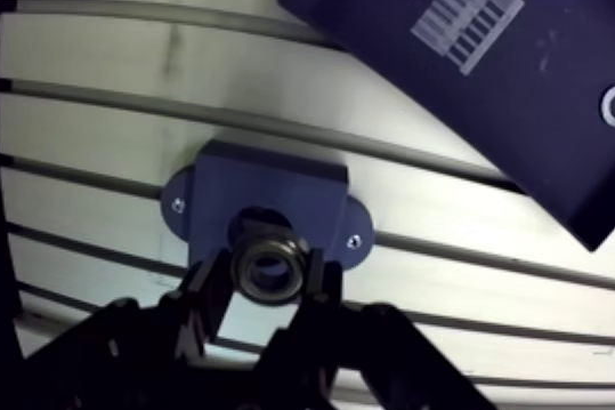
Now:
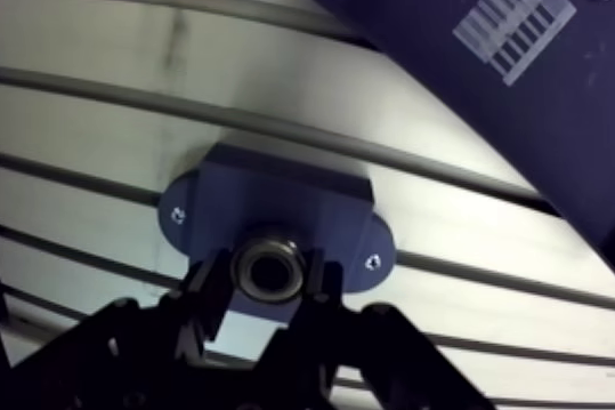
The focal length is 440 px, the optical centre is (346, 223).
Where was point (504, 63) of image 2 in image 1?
[460, 55]
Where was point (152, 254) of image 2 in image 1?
[156, 243]
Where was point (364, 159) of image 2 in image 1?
[341, 148]
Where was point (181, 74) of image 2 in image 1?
[178, 81]
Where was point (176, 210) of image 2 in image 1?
[176, 201]
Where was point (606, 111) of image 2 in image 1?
[562, 94]
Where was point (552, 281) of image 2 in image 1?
[527, 258]
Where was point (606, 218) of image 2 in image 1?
[572, 195]
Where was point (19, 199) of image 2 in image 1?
[34, 199]
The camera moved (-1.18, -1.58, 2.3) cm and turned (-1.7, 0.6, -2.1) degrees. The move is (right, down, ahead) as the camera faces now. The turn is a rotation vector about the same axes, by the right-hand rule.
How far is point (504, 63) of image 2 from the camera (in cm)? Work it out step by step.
Same point in image 1: (460, 55)
Lens distortion: too large to triangulate
Depth ≈ 17.1 cm
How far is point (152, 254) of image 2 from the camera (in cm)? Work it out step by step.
Same point in image 1: (156, 243)
Lens distortion: too large to triangulate
Depth ≈ 22.1 cm
